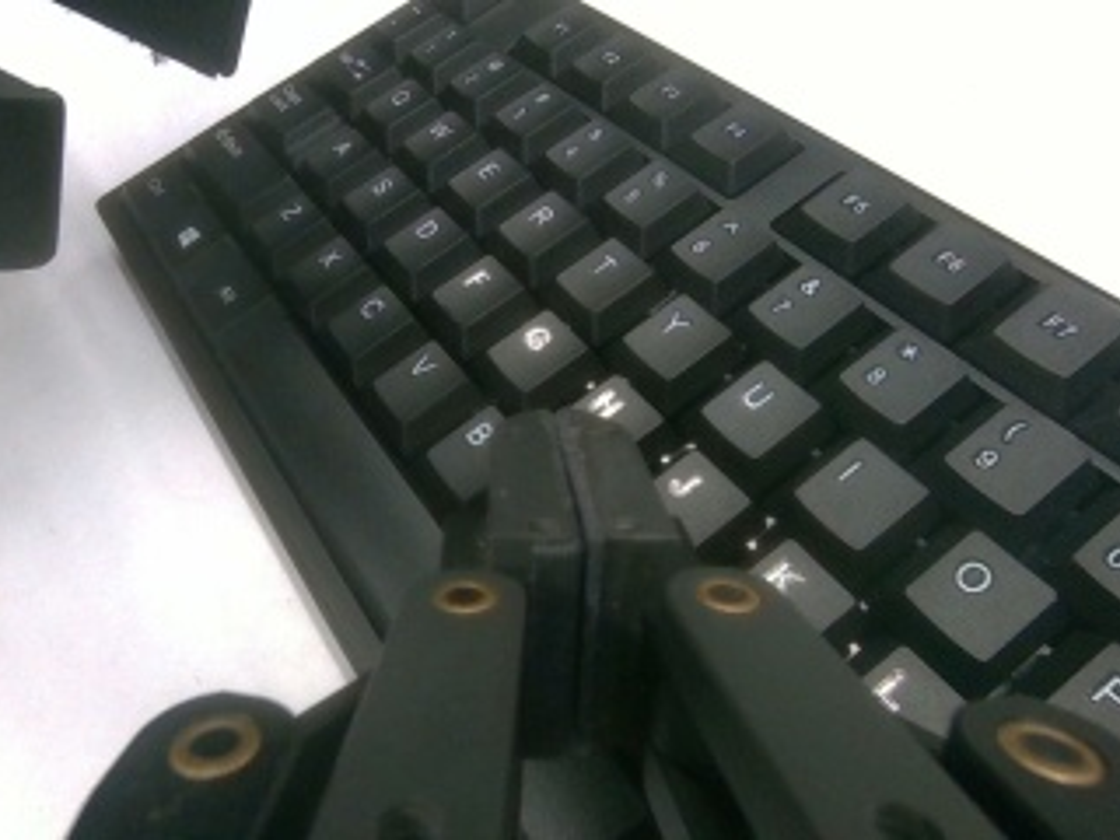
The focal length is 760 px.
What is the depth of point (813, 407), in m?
0.116
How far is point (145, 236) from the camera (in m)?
0.179
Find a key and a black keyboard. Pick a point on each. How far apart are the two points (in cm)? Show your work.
Key: pixel (761, 425), depth ~ 11.7 cm
Black keyboard: pixel (505, 222), depth ~ 15.6 cm
Gap in the image plane ~ 5.6 cm
Depth gap = 15.6 - 11.7 = 3.9 cm
Straight-line distance = sqrt(gap in the image plane**2 + depth gap**2) = sqrt(5.6**2 + 3.9**2) = 6.8 cm
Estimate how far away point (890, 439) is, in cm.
11.3
